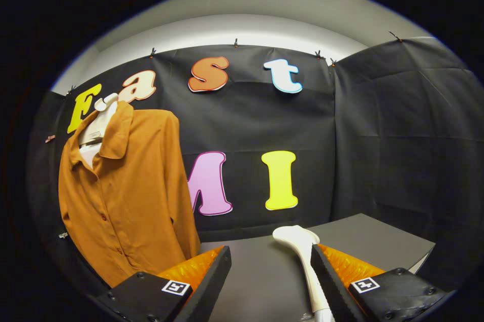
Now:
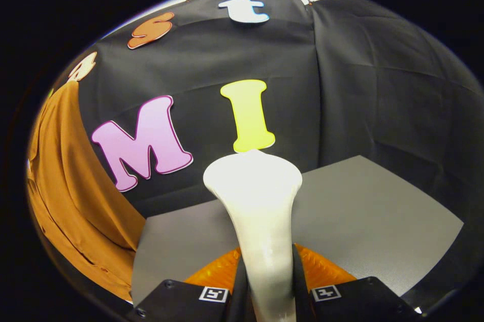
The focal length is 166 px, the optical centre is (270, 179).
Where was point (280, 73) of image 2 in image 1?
[306, 146]
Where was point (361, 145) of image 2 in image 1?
[364, 206]
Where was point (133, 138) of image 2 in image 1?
[187, 180]
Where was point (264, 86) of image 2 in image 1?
[294, 157]
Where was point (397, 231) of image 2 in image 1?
[383, 253]
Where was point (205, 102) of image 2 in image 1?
[249, 164]
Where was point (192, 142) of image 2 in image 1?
[234, 195]
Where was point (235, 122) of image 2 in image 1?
[269, 185]
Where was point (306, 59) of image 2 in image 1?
[326, 131]
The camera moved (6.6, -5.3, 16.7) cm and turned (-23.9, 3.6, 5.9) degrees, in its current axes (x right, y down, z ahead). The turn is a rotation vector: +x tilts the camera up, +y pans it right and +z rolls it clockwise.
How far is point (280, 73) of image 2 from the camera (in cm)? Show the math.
In image 1: (306, 146)
Lens distortion: too large to triangulate
Depth ~ 55.5 cm
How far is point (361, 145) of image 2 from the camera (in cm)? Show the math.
In image 1: (364, 206)
Lens distortion: too large to triangulate
Depth ~ 68.5 cm
